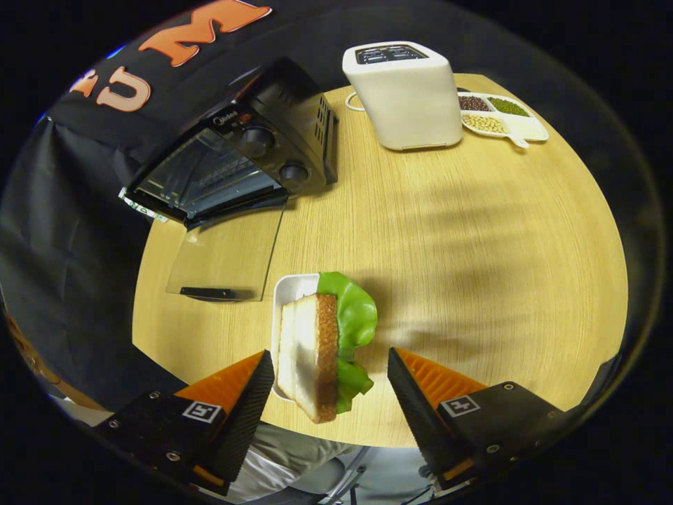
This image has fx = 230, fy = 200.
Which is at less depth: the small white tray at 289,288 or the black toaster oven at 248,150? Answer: The black toaster oven
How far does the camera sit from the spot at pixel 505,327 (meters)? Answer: 0.167 meters
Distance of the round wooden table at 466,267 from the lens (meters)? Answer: 0.205 meters
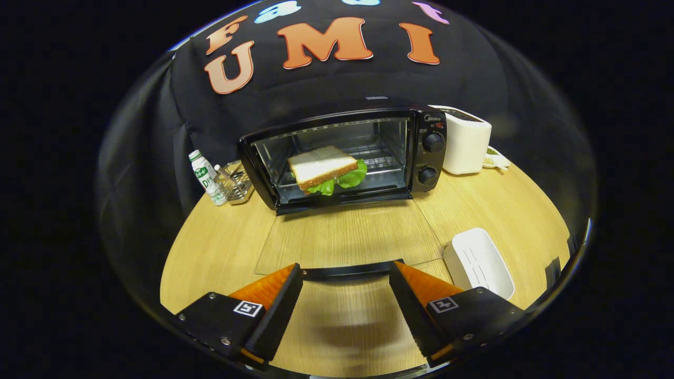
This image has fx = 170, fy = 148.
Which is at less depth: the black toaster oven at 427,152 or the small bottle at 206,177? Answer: The black toaster oven
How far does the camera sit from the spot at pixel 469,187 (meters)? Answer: 0.319 meters
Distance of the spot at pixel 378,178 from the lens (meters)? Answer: 0.325 meters
